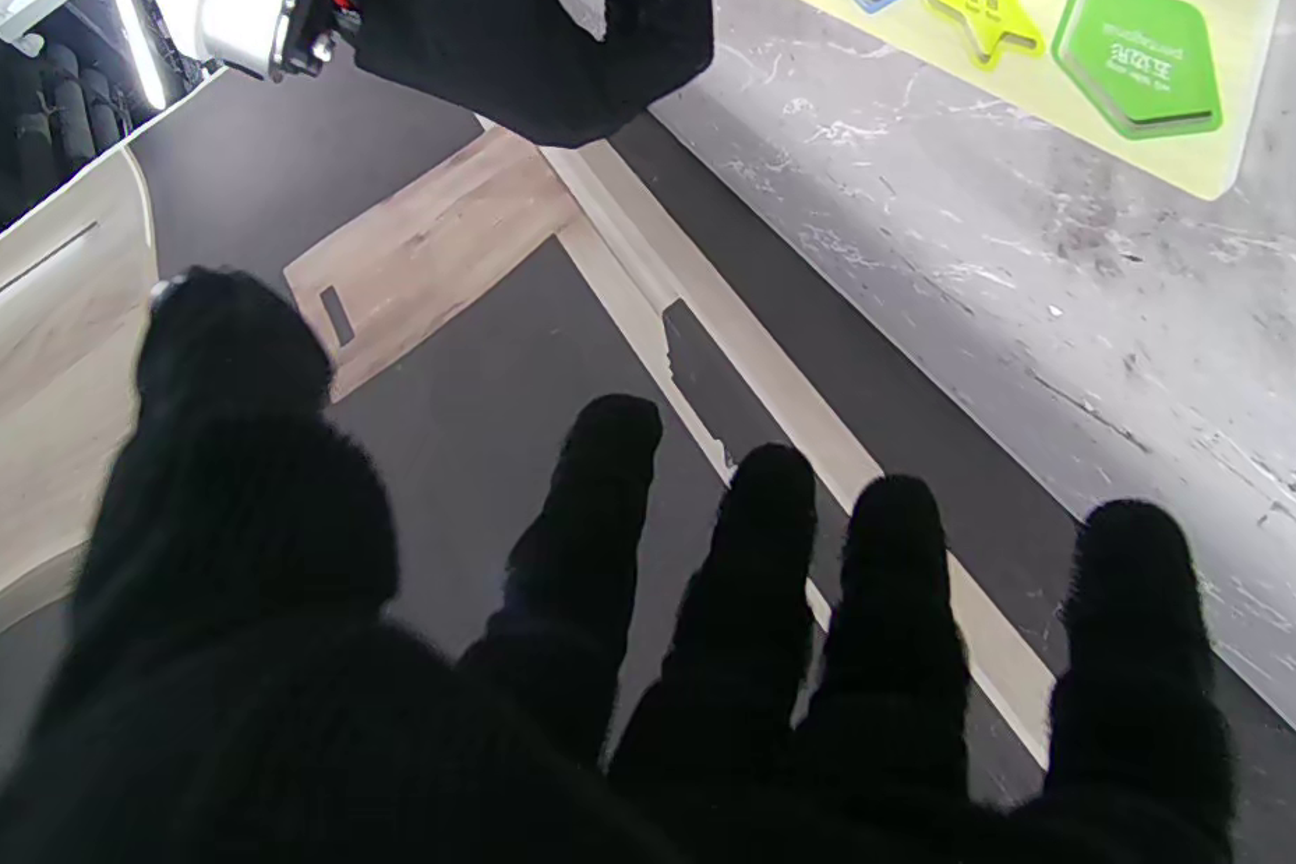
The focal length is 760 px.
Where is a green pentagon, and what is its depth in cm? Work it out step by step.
Location: (1136, 55)
Endpoints: (1055, 37), (1219, 90)
Span in pixels = sqrt((1219 - 1055)**2 + (90 - 37)**2) = 172 px
True span ~ 4.4 cm
Depth = focal length * true span / span in pixels = 760 * 4.4 / 172 = 19.4 cm
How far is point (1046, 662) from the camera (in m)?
0.461
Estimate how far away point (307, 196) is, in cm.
89.7
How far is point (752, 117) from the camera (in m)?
0.504
